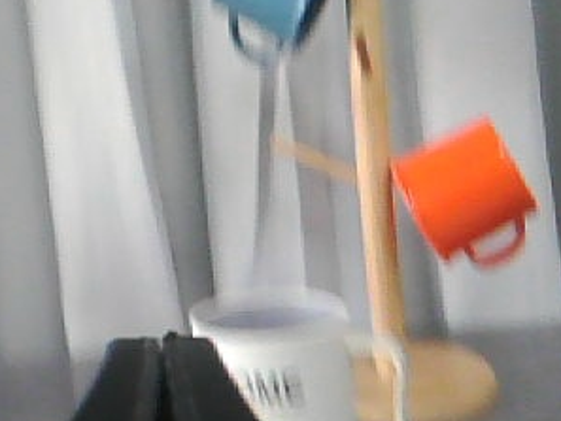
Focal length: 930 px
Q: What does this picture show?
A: A dark gripper is in front of a white mug with dark lettering, beside a wooden mug stand holding an orange mug and a blue mug, with pale curtains behind.
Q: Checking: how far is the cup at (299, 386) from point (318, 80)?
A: 355 millimeters
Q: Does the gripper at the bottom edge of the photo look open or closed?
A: It looks closed
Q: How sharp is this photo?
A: The photo is blurry and soft, with little fine detail.
